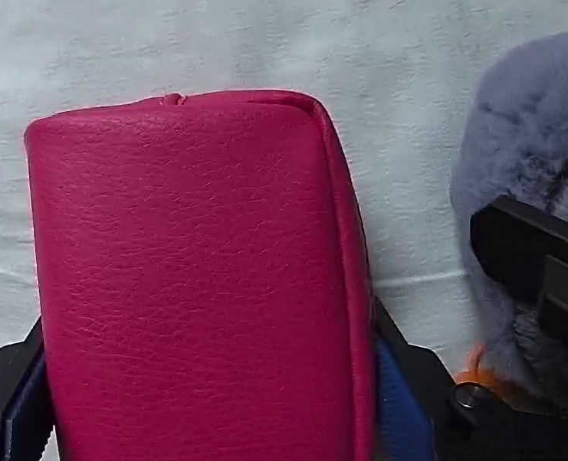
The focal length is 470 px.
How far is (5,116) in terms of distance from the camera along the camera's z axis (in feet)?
0.380

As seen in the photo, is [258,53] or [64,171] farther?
[258,53]

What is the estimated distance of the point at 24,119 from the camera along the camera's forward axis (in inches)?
4.58

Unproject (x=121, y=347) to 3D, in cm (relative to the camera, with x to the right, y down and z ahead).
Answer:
(-2.8, 2.1, 7.9)

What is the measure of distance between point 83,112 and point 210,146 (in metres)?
0.027

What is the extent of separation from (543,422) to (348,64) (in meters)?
0.099

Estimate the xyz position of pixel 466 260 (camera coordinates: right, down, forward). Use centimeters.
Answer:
(4.7, 0.8, 11.6)

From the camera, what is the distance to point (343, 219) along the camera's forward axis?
0.087m

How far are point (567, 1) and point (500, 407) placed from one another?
0.132m

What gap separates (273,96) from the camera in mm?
85

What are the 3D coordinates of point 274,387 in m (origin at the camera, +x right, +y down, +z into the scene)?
(-0.001, 0.028, 0.081)

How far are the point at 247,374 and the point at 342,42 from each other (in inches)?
3.53

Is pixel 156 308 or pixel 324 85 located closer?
pixel 156 308

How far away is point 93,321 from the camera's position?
0.258 feet

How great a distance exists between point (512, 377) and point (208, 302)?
8.4cm

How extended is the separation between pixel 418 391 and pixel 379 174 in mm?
58

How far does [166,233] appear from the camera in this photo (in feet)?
0.263

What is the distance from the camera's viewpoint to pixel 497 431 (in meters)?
0.071

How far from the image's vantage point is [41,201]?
0.267 feet

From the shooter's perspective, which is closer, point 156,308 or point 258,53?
point 156,308

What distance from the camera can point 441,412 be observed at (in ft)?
0.255
